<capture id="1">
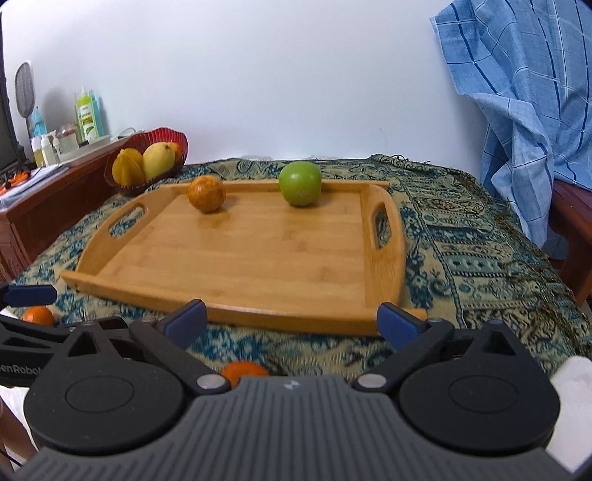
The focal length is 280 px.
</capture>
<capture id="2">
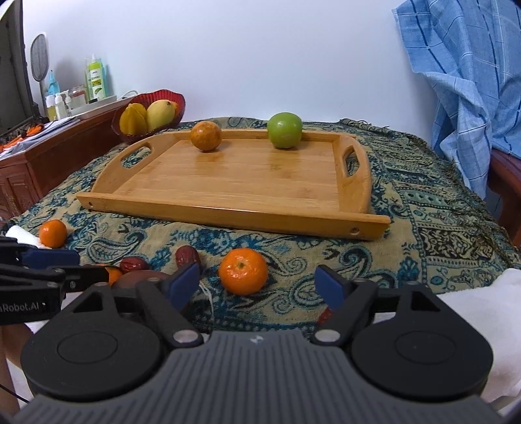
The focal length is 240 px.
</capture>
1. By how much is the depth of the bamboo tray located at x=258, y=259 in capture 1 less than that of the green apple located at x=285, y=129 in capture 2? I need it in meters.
0.079
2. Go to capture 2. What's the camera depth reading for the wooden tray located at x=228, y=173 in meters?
0.323
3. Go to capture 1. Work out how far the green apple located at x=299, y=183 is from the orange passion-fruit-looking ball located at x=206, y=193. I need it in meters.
0.123
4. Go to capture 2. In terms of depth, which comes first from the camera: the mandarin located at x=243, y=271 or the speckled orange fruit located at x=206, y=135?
mandarin
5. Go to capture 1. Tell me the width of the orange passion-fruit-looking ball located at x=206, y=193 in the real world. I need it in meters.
0.051
